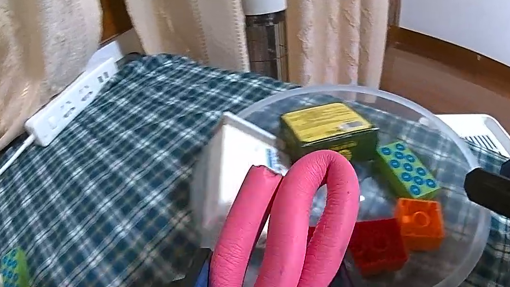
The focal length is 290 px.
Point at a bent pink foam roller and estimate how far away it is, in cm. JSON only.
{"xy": [296, 273], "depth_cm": 9.6}
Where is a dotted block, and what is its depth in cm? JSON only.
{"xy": [401, 168], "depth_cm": 22.4}
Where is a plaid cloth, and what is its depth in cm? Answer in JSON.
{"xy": [95, 207], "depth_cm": 24.2}
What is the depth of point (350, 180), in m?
0.107
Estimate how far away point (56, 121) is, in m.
0.339
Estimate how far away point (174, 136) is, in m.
0.300
